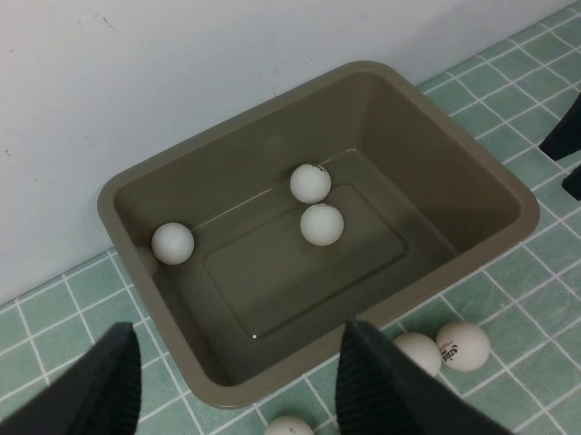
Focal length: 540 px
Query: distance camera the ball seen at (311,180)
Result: ~524 millimeters
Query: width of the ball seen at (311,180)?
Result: ~40 millimeters
